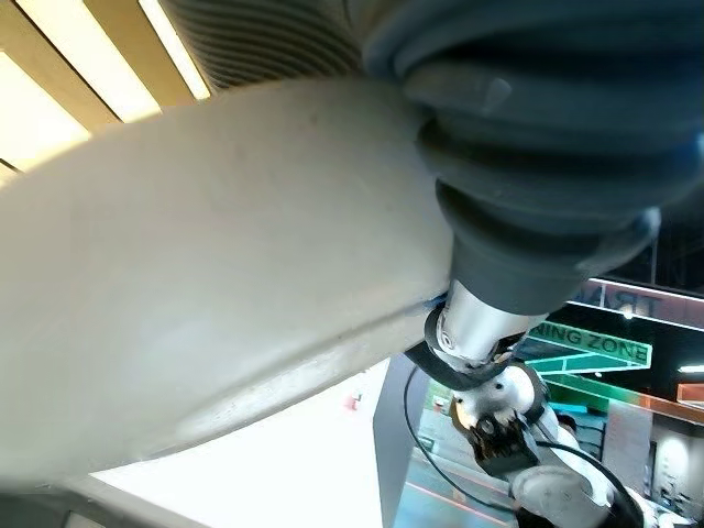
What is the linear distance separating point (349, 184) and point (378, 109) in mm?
16

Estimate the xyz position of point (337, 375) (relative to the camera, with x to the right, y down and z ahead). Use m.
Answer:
(-0.009, 0.037, 0.137)

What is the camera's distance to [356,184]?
7.6cm

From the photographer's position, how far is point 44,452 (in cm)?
8.9

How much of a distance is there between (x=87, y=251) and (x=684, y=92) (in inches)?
3.97

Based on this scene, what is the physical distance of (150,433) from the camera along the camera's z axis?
0.09m

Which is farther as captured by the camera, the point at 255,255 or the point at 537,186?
the point at 255,255

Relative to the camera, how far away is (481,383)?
0.914 ft

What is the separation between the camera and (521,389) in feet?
0.92

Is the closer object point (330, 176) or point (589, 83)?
point (589, 83)

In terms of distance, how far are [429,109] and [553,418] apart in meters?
0.31

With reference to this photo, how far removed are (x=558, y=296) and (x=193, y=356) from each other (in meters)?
0.09

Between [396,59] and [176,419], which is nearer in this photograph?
[396,59]

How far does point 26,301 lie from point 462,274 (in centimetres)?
9.7

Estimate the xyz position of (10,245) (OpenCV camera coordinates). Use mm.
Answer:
(-66, -7, 65)

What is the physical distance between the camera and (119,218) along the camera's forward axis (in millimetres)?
69

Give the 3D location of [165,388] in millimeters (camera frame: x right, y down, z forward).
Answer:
(-46, 25, 81)

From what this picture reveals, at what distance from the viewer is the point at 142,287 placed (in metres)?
0.07

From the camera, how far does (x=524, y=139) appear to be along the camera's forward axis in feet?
0.17

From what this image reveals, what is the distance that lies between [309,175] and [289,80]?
0.062ft

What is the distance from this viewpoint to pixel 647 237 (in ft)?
0.22
